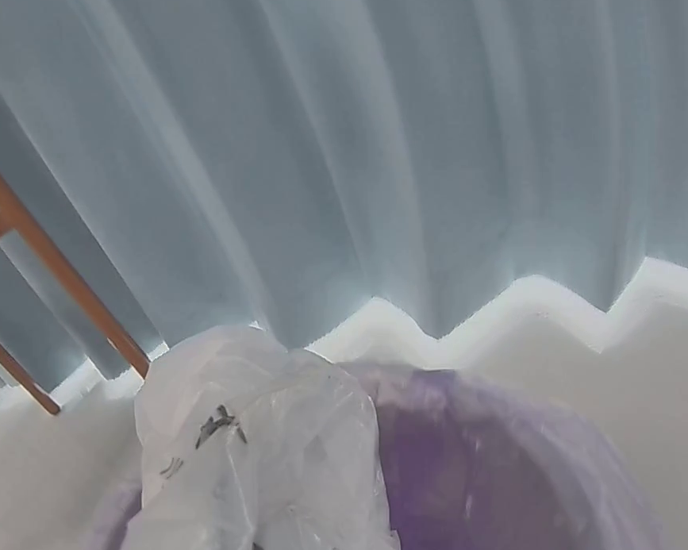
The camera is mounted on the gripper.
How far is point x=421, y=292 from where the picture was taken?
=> It's 50.2 cm away.
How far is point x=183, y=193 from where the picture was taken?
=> It's 51.9 cm away.
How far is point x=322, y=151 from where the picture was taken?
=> It's 50.8 cm away.
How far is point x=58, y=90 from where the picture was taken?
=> It's 40.1 cm away.
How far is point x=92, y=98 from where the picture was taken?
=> It's 42.5 cm away.
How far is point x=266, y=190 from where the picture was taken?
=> It's 48.0 cm away.
